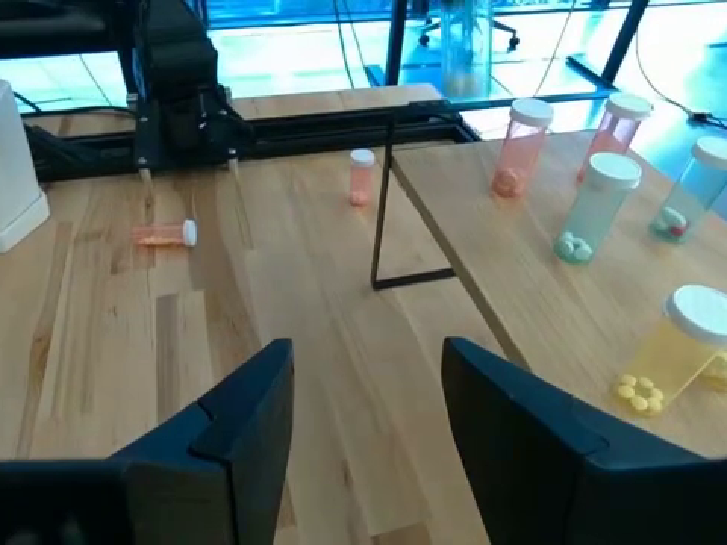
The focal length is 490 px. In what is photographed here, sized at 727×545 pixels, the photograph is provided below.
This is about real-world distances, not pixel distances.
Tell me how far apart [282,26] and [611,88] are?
2.216 meters

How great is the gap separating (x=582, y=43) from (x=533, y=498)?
160.43 inches

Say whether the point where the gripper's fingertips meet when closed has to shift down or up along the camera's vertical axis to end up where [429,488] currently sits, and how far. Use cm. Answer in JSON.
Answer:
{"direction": "down", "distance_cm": 13.2}

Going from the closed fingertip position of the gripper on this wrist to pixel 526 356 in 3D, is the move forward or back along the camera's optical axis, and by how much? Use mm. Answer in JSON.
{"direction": "forward", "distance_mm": 140}

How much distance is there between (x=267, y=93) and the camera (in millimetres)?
2701

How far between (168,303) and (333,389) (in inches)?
6.96

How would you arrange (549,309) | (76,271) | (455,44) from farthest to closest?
(455,44), (76,271), (549,309)

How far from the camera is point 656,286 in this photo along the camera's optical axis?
0.298 metres

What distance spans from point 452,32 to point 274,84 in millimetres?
1331

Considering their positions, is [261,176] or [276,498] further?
[261,176]

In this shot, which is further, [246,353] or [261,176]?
[261,176]

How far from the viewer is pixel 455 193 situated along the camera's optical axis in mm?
348

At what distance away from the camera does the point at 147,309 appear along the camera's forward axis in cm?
43.6

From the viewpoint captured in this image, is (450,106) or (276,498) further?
(450,106)

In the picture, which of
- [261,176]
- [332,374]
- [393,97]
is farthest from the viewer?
[393,97]

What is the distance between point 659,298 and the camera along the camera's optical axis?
29.1cm

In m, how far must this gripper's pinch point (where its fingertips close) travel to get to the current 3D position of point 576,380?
0.168

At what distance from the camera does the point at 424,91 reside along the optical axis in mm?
806

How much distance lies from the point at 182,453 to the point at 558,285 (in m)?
0.268

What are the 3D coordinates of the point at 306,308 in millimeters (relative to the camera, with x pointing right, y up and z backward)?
(-53, -33, -455)

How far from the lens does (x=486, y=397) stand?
84 millimetres

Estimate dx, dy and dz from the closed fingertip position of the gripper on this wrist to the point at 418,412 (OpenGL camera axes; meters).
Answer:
(0.040, -0.091, -0.279)

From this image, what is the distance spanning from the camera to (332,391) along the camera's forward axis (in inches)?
15.51

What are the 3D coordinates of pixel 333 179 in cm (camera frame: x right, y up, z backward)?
(-3.8, 11.6, -61.4)

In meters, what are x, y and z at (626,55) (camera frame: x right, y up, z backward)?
(1.598, 1.328, -3.096)

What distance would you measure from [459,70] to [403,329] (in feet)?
9.897

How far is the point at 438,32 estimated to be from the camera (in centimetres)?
349.1
